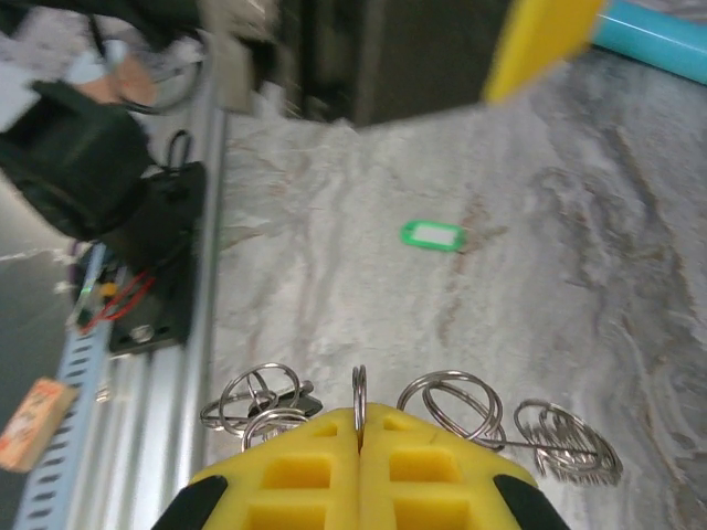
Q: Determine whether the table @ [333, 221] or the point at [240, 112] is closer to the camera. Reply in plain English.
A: the point at [240, 112]
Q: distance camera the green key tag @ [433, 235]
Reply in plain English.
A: About 0.319 meters from the camera.
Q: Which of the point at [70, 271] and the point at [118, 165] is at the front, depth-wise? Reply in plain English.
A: The closer one is the point at [118, 165].
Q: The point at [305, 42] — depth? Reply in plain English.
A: Roughly 0.107 meters.
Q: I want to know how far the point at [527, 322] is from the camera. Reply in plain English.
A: Around 0.269 meters.
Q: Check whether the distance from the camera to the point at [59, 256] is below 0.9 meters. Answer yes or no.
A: Yes.
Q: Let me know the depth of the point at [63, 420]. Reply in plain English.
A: The point at [63, 420] sits about 0.323 meters away.
